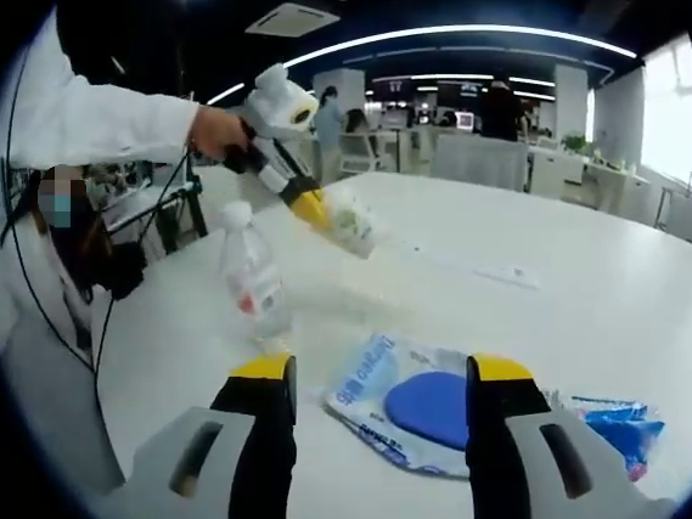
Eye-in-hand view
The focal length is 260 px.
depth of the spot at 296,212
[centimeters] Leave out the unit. 28.8
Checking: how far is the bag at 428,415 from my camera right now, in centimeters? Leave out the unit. 19.3
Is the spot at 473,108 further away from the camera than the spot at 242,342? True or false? True.
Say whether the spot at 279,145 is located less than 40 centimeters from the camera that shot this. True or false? True.
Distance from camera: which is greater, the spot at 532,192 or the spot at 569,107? spot at 569,107
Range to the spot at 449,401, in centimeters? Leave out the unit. 20.0
